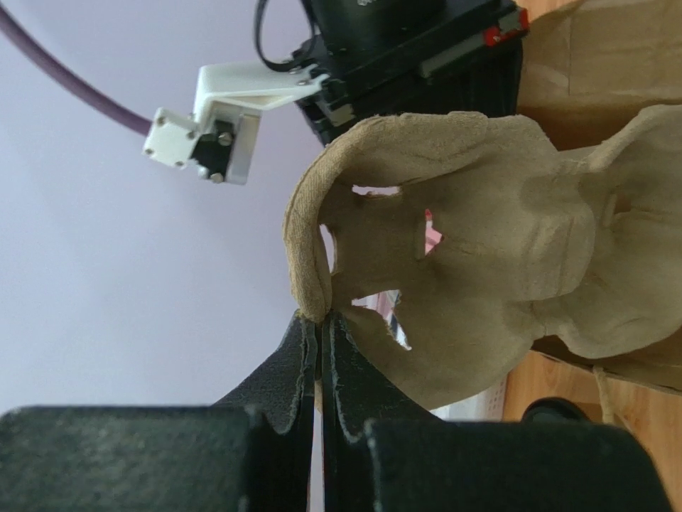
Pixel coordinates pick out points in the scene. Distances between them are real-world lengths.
Prompt: Let me check the distance from pixel (x=498, y=235) to pixel (x=136, y=358). A rough figure will do.
Response: ~63 centimetres

Prompt: Give me the direct distance from pixel (x=442, y=50) to pixel (x=408, y=182). A rough figure will do.
Response: ~8 centimetres

Prompt: I'm trying to figure out if pixel (x=437, y=52) or pixel (x=408, y=182) is closer to the camera. Which?
Response: Pixel (x=408, y=182)

Prompt: Are the camera and pixel (x=446, y=64) less than 40 centimetres apart?
Response: Yes

